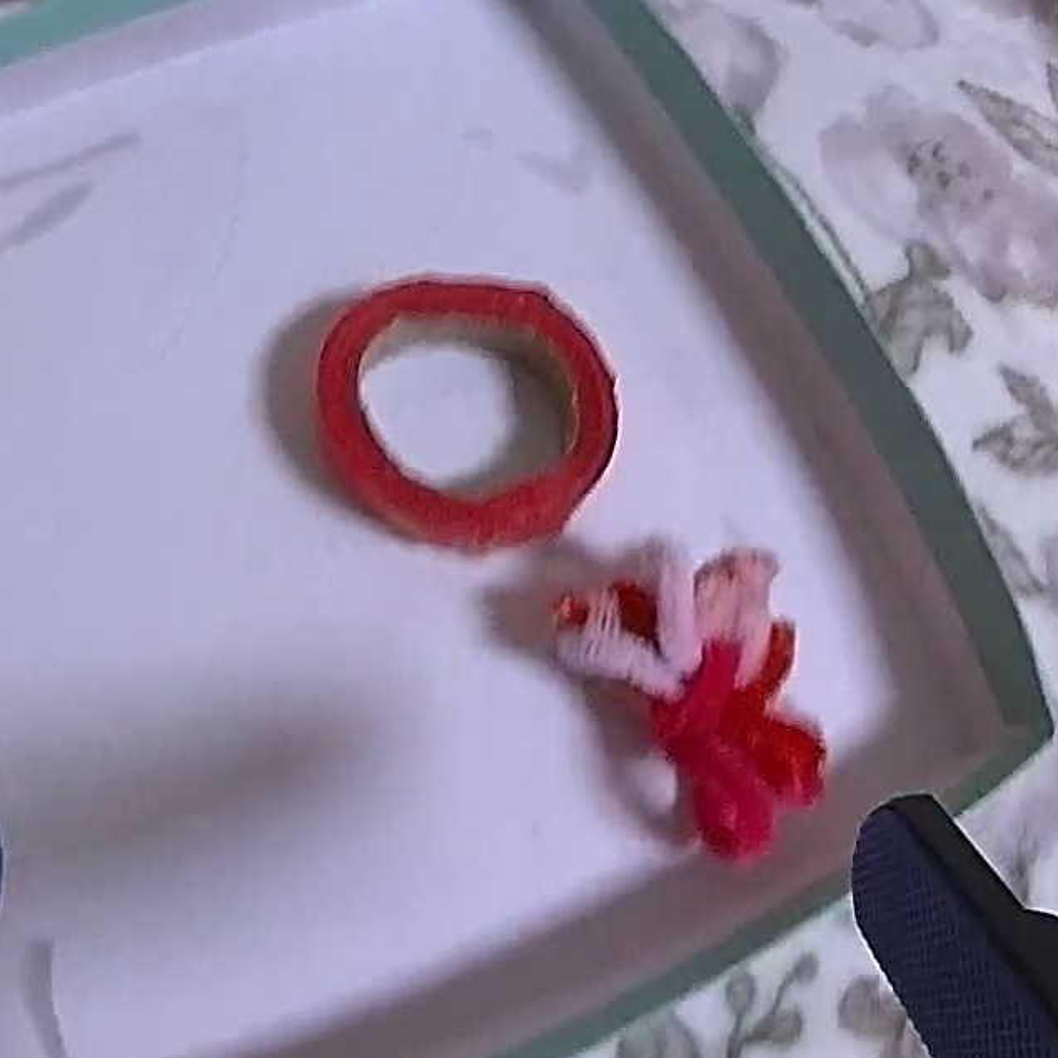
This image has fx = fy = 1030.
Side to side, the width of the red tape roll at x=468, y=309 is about 5.5 cm.
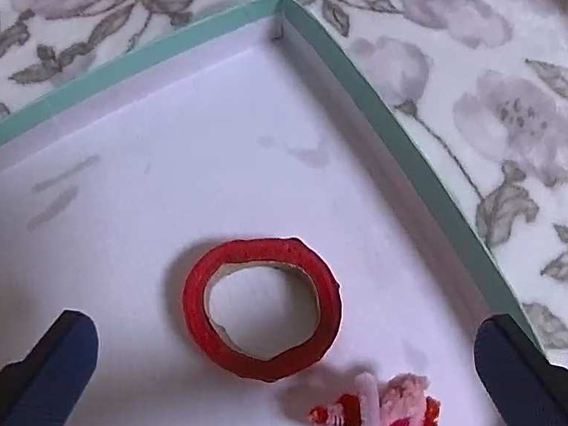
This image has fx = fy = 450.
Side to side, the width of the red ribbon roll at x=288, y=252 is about 5.6 cm.
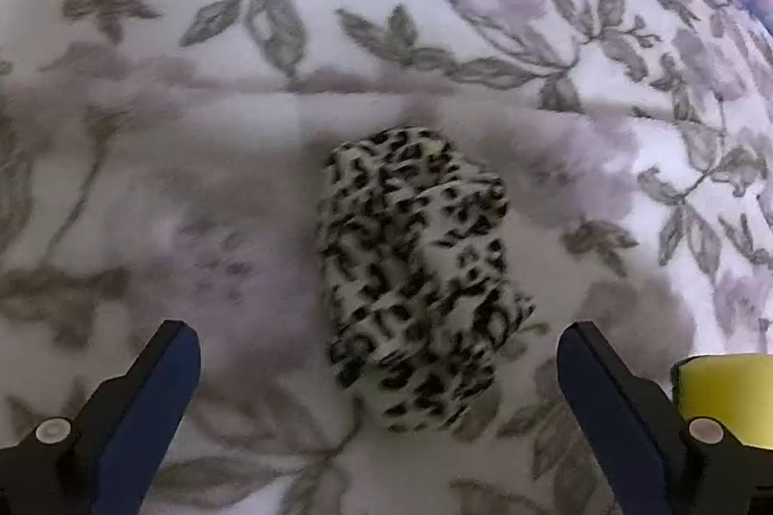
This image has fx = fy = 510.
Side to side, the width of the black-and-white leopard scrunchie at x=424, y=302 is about 4.7 cm.
